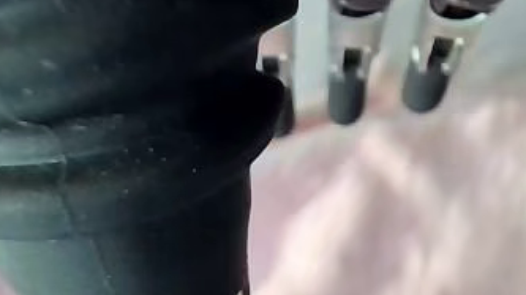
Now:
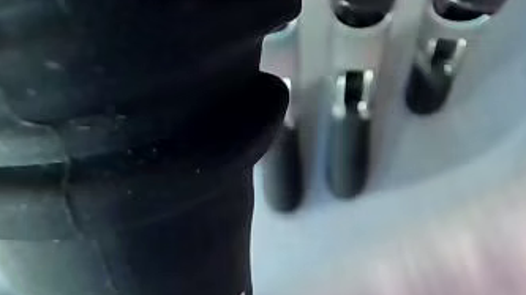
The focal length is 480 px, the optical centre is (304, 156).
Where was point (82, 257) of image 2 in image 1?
on the gripper
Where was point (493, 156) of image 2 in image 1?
hidden
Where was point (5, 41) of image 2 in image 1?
on the gripper
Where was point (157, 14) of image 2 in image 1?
on the gripper
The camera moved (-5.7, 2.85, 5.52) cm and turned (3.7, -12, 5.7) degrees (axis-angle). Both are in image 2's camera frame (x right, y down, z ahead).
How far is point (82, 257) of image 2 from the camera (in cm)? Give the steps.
Same point in image 1: it moves with the camera, so can't triangulate
Depth by eye ≈ 5.7 cm
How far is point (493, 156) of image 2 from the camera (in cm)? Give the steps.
Same point in image 1: hidden, so can't triangulate
Depth by eye ≈ 16.3 cm
